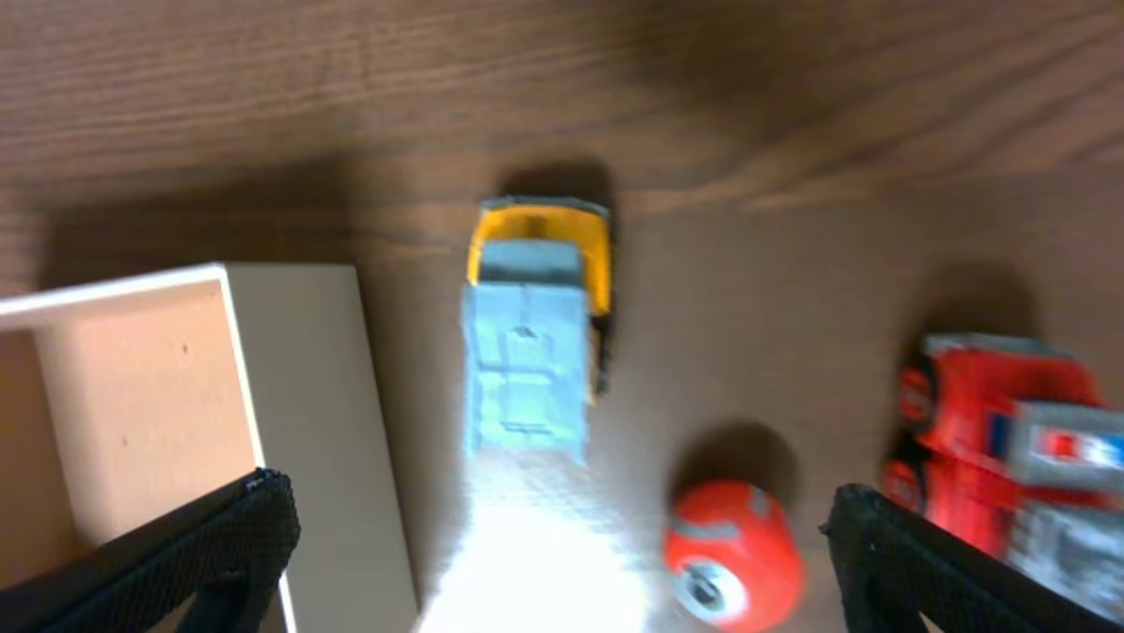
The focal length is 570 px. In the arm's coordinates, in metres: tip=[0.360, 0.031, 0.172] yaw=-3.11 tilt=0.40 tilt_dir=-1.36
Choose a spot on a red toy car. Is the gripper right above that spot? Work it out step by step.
Red toy car: at (1008, 447)
Spot straight below the gripper: (582, 396)
Error right in the picture: about 0.154 m
Error up in the picture: about -0.016 m
Picture right, in the arm's axes = (cos(yaw), sin(yaw)) = (cos(-3.11), sin(-3.11)) = (-1.000, -0.032)
Picture up, in the arm's axes = (-sin(yaw), cos(yaw)) = (0.032, -1.000)
Move = error right * picture right + error up * picture up = 0.154 * (-1.000, -0.032) + (-0.016) * (0.032, -1.000) = (-0.155, 0.011) m
Target = tip + move = (0.360, 0.031) + (-0.155, 0.011) = (0.205, 0.042) m
Length of the move = sqrt((-0.155)^2 + 0.011^2) = 0.155 m
Lined up (within 0.02 m)? 0.155 >= 0.02, so no
